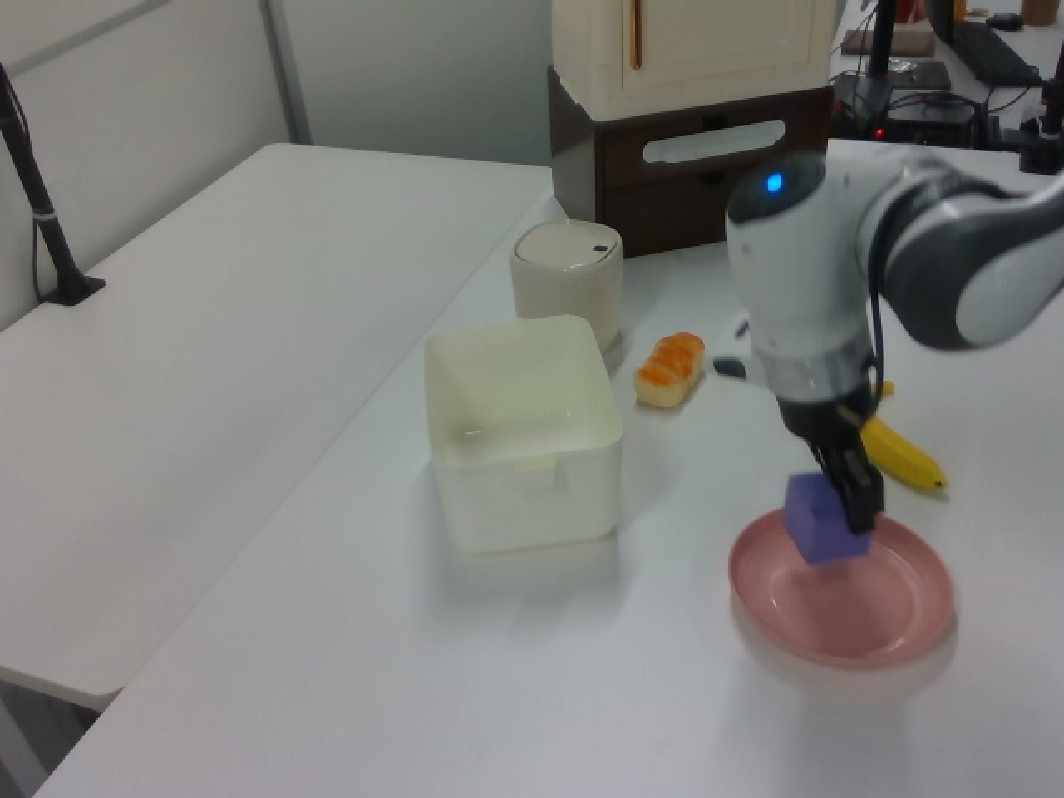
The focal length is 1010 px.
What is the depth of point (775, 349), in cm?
76.0
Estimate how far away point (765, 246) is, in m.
0.694
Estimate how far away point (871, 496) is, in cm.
82.6
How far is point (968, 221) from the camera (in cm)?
64.2
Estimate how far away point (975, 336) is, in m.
0.653
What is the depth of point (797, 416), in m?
0.813
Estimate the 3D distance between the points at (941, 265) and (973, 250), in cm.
2.0
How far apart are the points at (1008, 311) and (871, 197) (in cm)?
12.6
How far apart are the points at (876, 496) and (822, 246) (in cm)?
24.0
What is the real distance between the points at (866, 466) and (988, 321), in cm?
23.6
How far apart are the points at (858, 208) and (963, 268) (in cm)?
10.2
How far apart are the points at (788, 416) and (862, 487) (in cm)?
8.0
